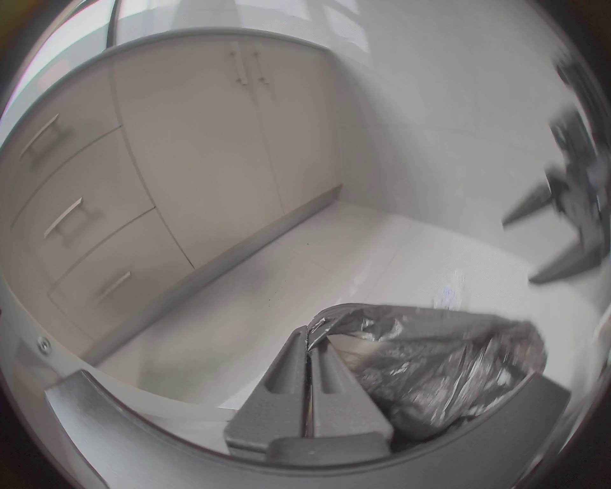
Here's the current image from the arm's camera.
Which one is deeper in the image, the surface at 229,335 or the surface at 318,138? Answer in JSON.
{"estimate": "surface at 318,138"}
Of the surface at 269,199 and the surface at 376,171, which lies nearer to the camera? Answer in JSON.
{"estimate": "surface at 269,199"}
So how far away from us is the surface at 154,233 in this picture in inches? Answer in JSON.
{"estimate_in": 13.5}
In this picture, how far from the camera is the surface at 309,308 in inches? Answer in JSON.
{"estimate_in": 17.1}
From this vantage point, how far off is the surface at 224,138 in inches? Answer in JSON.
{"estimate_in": 15.4}
